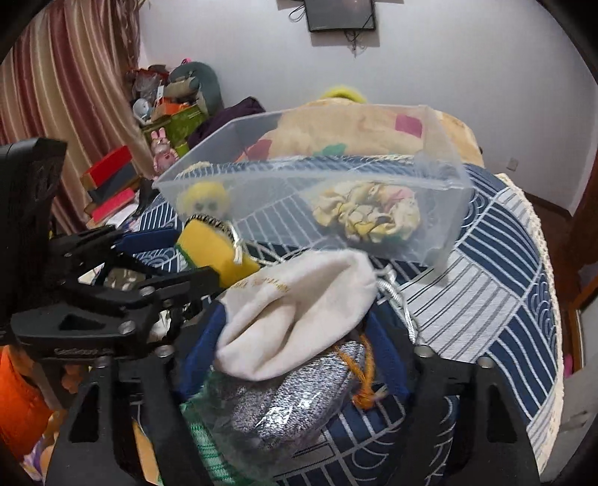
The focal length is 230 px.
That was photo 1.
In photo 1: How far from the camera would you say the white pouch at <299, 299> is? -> Roughly 10.4cm
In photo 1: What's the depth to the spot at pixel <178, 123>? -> Roughly 124.0cm
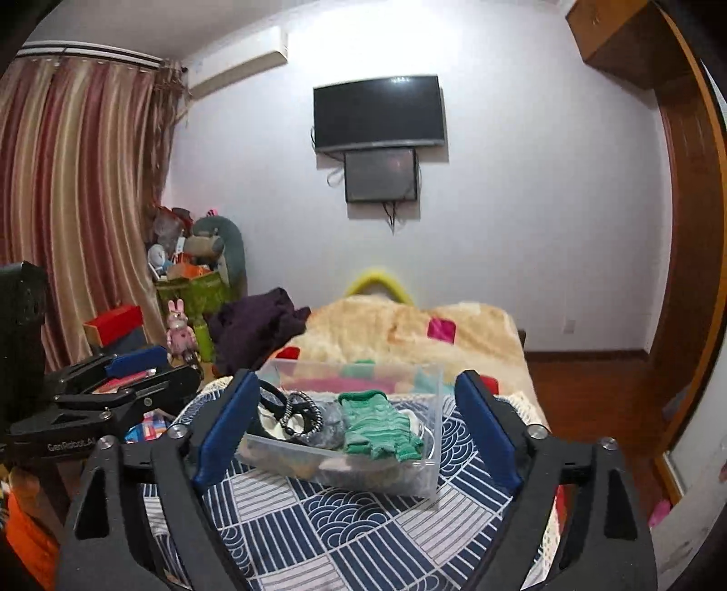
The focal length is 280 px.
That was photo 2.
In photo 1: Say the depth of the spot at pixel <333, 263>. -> Roughly 10.5cm
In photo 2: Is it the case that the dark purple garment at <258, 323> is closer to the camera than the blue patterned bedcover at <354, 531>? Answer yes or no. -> No
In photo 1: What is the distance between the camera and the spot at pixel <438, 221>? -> Roughly 11.4cm
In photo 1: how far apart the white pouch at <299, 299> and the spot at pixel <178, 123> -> Roughly 161.4cm
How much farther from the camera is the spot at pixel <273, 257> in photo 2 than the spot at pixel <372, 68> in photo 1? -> 77.0cm
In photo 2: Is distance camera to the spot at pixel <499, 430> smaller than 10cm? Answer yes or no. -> Yes
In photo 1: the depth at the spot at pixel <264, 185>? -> Roughly 14.5cm
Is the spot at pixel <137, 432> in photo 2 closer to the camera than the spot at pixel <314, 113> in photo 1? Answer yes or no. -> No
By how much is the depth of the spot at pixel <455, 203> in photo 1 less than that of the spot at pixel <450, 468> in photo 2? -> 16.4cm
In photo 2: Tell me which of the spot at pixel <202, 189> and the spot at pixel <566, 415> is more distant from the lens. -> The spot at pixel <202, 189>
